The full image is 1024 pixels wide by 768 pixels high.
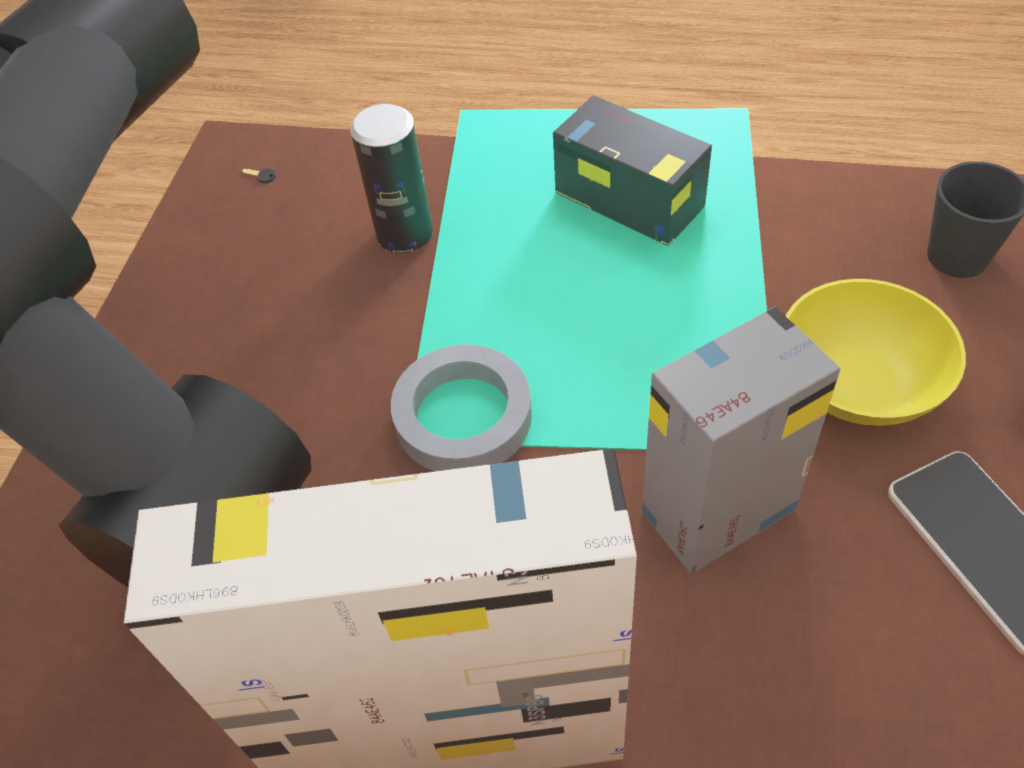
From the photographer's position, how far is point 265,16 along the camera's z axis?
2258 mm

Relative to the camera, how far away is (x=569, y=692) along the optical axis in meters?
0.533

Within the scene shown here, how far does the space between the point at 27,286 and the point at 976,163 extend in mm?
725

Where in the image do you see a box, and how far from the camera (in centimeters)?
(631, 169), 86.5 centimeters

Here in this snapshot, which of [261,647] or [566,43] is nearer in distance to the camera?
[261,647]

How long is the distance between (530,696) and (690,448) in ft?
0.586

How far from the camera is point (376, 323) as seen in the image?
87.6 centimetres

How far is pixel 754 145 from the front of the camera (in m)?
1.886

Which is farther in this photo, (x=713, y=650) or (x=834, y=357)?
(x=834, y=357)

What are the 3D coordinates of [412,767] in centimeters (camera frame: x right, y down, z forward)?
(-6.0, 23.2, 60.6)

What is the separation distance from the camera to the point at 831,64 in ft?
6.612

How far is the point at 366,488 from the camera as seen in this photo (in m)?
0.442

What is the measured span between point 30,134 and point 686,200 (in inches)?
20.73

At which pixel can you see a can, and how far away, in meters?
(392,177), 0.846 meters

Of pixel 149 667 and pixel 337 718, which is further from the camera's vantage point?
pixel 149 667

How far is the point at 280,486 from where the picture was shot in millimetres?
642

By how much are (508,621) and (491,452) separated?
31.3 centimetres

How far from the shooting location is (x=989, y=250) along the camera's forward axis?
32.58 inches

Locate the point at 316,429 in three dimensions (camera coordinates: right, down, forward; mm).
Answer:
(-159, 37, 812)
